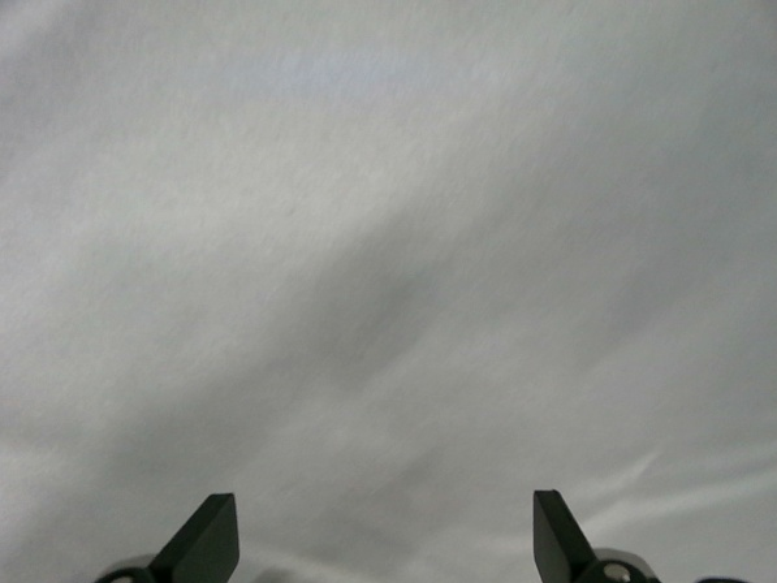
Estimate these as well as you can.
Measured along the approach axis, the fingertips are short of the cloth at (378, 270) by 4.3 centimeters.
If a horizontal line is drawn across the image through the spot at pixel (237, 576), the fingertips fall above it.
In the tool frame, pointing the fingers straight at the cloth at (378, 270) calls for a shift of 0.5 centimeters to the left and 7.3 centimeters up.
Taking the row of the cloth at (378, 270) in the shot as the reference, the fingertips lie below it.
